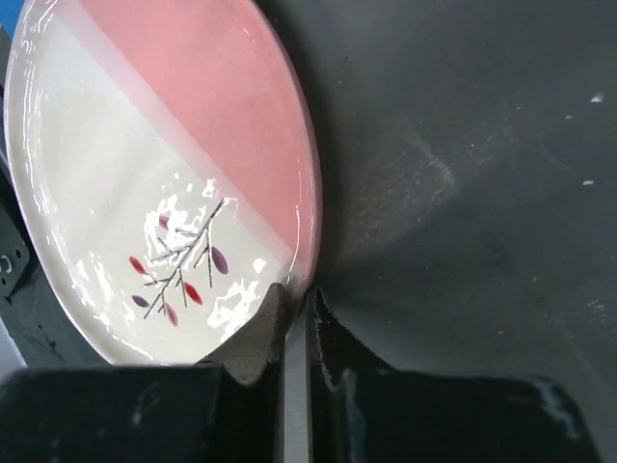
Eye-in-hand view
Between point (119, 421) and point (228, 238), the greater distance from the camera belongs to point (228, 238).
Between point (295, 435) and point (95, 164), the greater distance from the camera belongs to point (95, 164).
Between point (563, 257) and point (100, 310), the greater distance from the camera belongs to point (100, 310).
